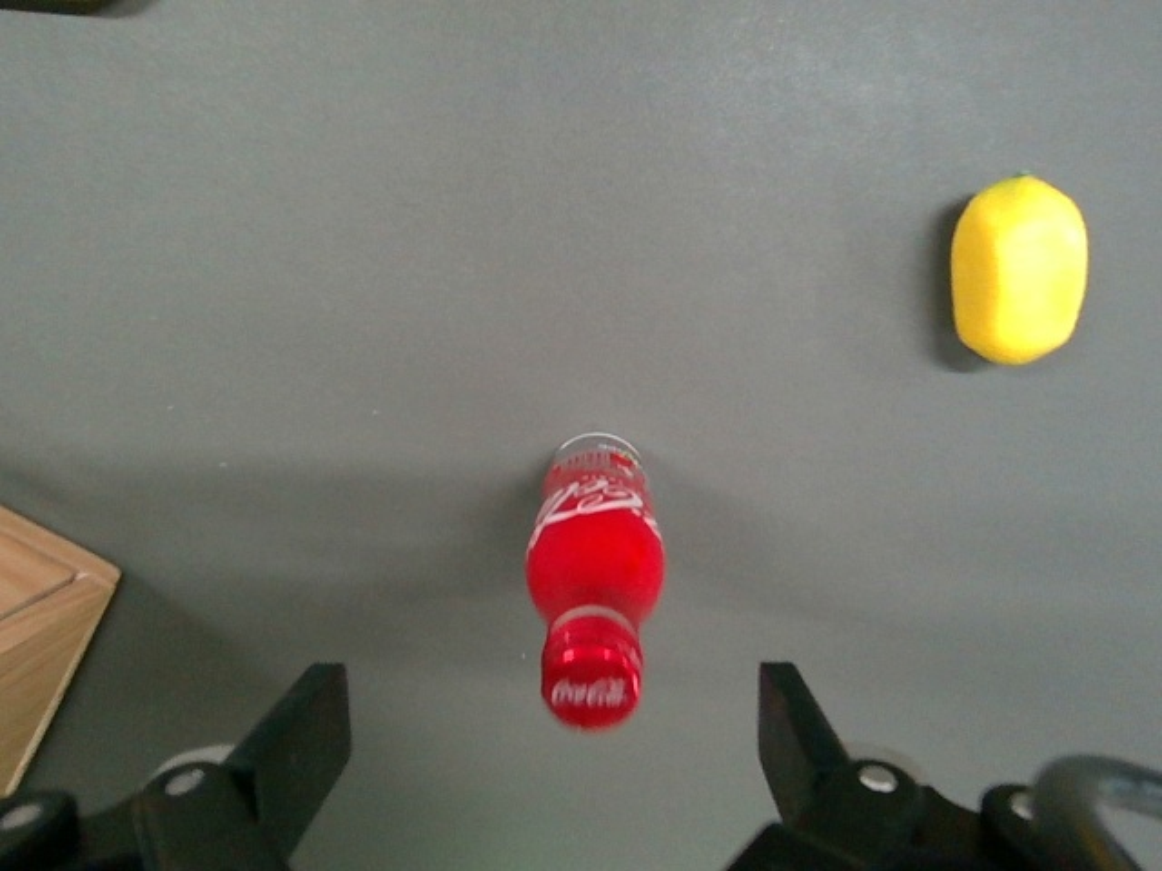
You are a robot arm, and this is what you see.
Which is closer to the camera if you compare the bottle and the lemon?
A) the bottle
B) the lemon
A) the bottle
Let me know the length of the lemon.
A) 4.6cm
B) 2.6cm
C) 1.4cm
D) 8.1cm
D) 8.1cm
